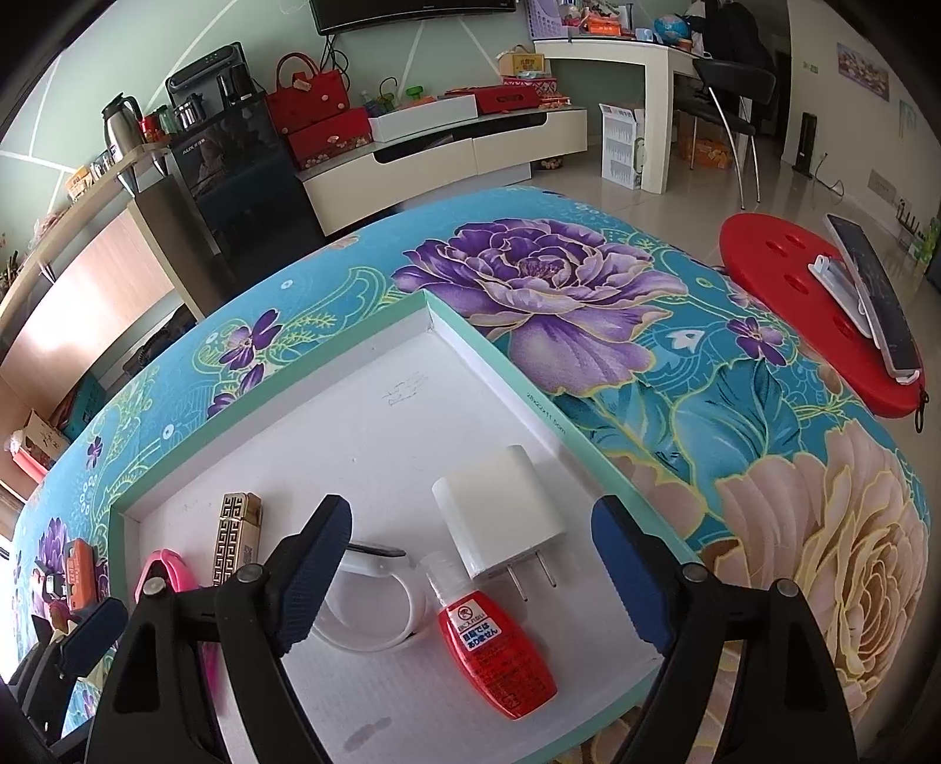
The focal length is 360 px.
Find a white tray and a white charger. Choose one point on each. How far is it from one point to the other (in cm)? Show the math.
White tray: at (419, 396), depth ≈ 20.3 cm
White charger: at (498, 510), depth ≈ 13.0 cm
Gap in the image plane ≈ 5.9 cm
Depth gap = 20.3 − 13.0 = 7.3 cm
Total distance = √(gap in the image plane² + depth gap²) = √(5.9² + 7.3²) = 9.4 cm
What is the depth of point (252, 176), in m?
0.782
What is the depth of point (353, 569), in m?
0.121
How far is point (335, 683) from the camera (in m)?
0.116
